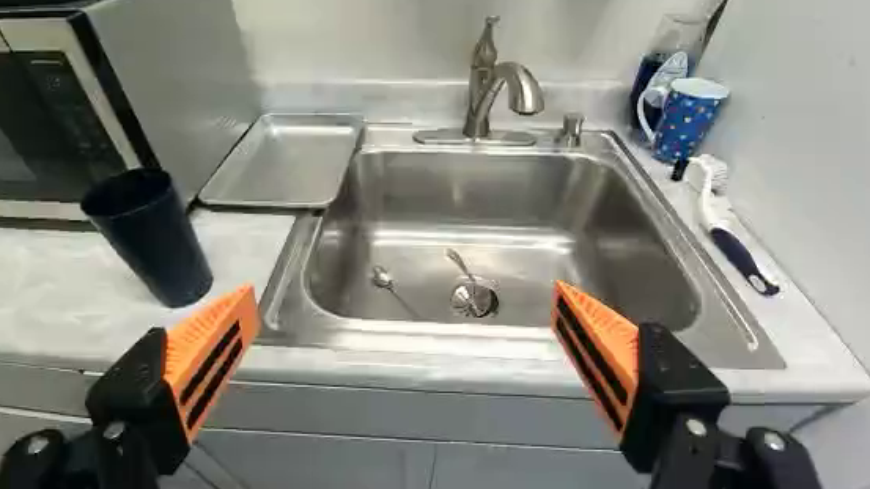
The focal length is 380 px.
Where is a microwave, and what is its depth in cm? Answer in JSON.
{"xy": [18, 106], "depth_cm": 45.8}
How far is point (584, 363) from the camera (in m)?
0.150
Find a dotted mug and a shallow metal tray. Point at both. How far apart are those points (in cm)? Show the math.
Dotted mug: at (693, 98), depth ≈ 65.4 cm
Shallow metal tray: at (290, 161), depth ≈ 75.8 cm
Difference across the image ≈ 74.0 cm
Depth difference = 75.8 − 65.4 = 10.4 cm
Total distance = √(difference across the image² + depth difference²) = √(74.0² + 10.4²) = 74.7 cm
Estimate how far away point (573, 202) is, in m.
0.807
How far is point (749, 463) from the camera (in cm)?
9.9
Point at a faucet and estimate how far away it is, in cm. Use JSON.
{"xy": [490, 74], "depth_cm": 66.1}
